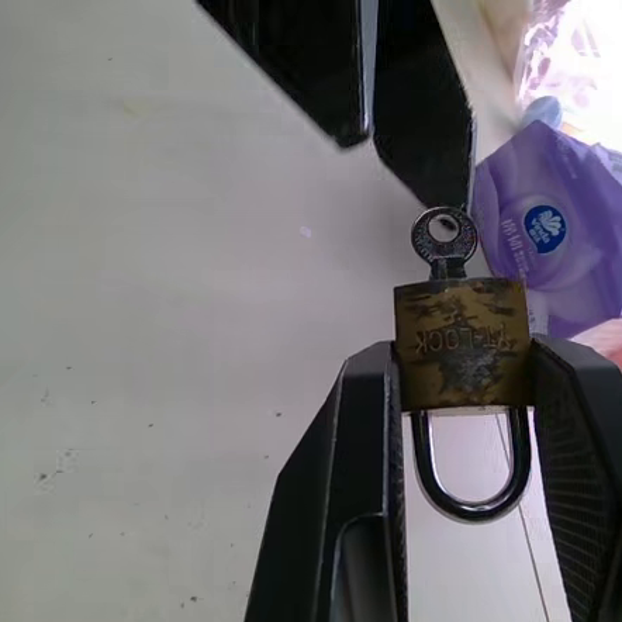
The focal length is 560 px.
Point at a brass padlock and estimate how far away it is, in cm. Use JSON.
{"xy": [460, 345], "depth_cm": 9.6}
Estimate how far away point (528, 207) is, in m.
0.291
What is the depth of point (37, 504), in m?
0.149
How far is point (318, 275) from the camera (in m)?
0.246
